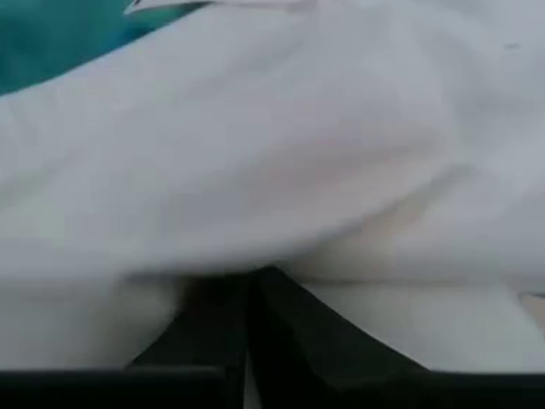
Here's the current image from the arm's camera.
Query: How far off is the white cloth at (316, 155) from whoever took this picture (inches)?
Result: 4.0 inches
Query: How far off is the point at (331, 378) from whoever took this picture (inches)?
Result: 2.3 inches
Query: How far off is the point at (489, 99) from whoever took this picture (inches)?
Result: 4.7 inches
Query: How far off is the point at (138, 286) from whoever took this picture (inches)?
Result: 3.7 inches
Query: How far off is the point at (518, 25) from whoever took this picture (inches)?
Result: 5.0 inches
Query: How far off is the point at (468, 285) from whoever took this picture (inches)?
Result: 4.6 inches
